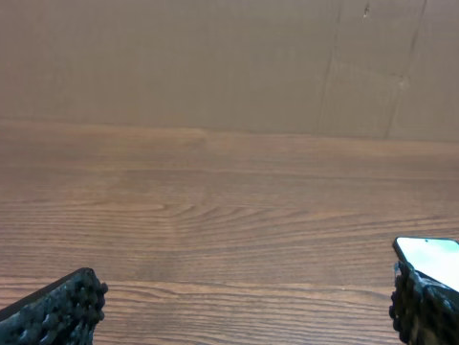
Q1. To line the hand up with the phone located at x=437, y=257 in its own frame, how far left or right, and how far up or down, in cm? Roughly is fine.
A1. Right by 20 centimeters, down by 16 centimeters.

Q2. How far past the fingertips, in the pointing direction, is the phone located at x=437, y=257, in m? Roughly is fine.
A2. About 0.19 meters.

